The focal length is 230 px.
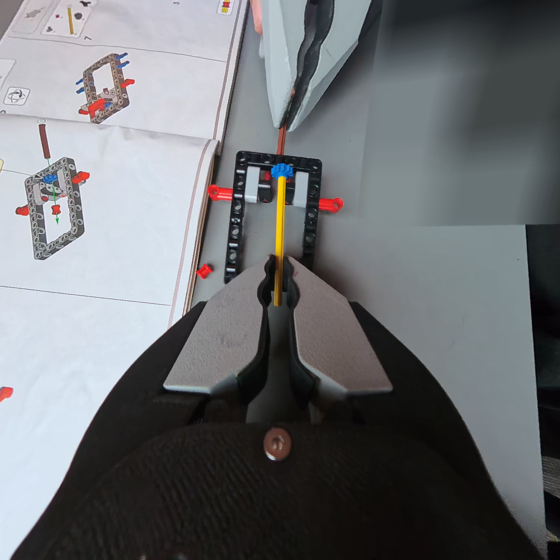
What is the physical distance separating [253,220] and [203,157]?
55mm

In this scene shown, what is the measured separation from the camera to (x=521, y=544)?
0.134 ft

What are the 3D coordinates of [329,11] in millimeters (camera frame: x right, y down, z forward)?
(28, -153, 133)

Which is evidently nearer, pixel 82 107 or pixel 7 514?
pixel 7 514

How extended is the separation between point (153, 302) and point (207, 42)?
9.24 inches

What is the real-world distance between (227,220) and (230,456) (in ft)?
0.485

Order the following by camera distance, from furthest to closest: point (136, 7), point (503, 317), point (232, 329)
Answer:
point (136, 7), point (503, 317), point (232, 329)

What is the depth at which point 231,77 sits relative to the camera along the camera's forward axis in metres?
0.199

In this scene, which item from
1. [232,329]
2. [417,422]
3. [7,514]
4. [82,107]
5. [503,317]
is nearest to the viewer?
[417,422]

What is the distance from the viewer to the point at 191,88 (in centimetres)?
19.3

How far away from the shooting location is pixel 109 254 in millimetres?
152

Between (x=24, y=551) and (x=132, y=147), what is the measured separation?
0.200 metres

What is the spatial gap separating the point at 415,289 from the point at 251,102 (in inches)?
7.93

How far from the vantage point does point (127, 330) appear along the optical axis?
0.466ft

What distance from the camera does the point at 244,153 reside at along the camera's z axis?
0.498 ft

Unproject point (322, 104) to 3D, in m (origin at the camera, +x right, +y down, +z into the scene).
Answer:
(0.036, -0.151, 0.203)

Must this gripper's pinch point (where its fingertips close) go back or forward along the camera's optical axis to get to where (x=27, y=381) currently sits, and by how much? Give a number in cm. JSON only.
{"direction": "back", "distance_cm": 2.1}

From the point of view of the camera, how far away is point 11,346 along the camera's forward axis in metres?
0.135

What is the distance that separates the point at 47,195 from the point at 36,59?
0.134 m

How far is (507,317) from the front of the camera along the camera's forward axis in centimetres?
16.0

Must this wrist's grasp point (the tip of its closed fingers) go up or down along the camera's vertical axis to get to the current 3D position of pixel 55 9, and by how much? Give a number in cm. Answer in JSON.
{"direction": "up", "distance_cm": 22.5}

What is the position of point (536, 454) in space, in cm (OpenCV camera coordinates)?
(15.1, 10.2, 13.8)

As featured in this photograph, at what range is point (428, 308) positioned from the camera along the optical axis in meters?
0.159

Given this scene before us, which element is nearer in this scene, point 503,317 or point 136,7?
point 503,317

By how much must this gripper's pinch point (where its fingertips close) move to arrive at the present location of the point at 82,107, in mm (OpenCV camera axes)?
(-152, -119, 30)

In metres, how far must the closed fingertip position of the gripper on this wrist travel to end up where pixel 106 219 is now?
0.118

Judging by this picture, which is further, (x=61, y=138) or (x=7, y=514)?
(x=61, y=138)
